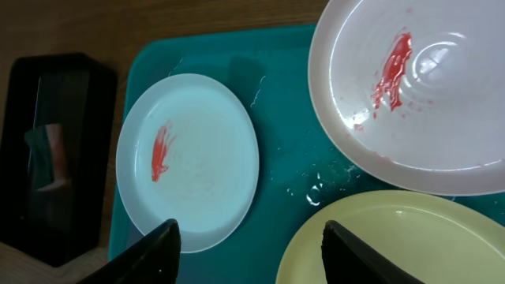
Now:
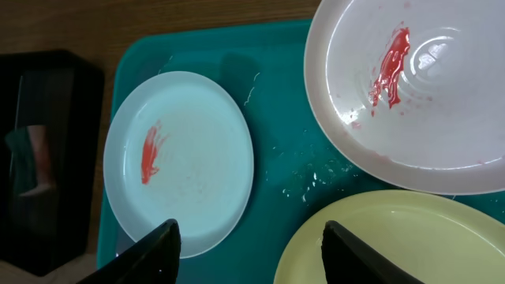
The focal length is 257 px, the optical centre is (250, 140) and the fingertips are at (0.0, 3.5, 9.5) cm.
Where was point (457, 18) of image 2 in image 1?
[459, 24]
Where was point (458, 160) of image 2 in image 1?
[458, 162]
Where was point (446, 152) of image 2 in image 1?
[446, 154]
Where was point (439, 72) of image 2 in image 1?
[440, 77]
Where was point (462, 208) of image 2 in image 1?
[462, 209]
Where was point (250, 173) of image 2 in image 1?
[255, 173]
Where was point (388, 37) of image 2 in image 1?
[390, 42]
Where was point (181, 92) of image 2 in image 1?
[190, 94]
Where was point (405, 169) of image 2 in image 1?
[405, 170]
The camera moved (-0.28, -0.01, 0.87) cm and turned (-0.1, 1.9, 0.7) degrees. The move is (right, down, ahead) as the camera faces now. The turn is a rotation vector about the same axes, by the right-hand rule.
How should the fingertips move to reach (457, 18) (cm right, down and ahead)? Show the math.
In image 1: (459, 24)
Lens distortion: small
Corrected for the turn = (459, 24) rotated by (0.1, -1.9, -0.7) degrees = (444, 24)
Shift in x = 444 - 457 = -13 px
Pixels from centre = 444 - 250 = 194 px
Depth = (focal length · move right - pixels from centre · move ahead) / shift = (257 · (-0.28) - 194 · 0.87) / (-13) = (-71.96 - 168.78) / (-13) = -240.74 / (-13) = 18.5 cm
Right of the camera ≈ 15.1 cm
Down from the camera ≈ -8.9 cm
Offset = (right, down, depth) - fingertips = (15.1, -8.9, 18.5) - (0.0, 3.5, 9.5) = (15.1, -12.4, 9.0) cm
Would closing now pinch that exact spot? no
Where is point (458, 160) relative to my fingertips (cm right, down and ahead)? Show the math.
In image 1: (458, 162)
Lens distortion: small
Corrected for the turn = (458, 162) rotated by (0.1, -1.9, -0.7) degrees = (444, 159)
Shift in x = 444 - 458 = -14 px
Pixels from centre = 444 - 250 = 194 px
Depth = (focal length · move right - pixels from centre · move ahead) / shift = (257 · (-0.28) - 194 · 0.87) / (-14) = (-71.96 - 168.78) / (-14) = -240.74 / (-14) = 17.2 cm
Right of the camera ≈ 14.2 cm
Down from the camera ≈ 1.3 cm
Offset = (right, down, depth) - fingertips = (14.2, 1.3, 17.2) - (0.0, 3.5, 9.5) = (14.2, -2.2, 7.7) cm
Would closing now pinch that exact spot? no
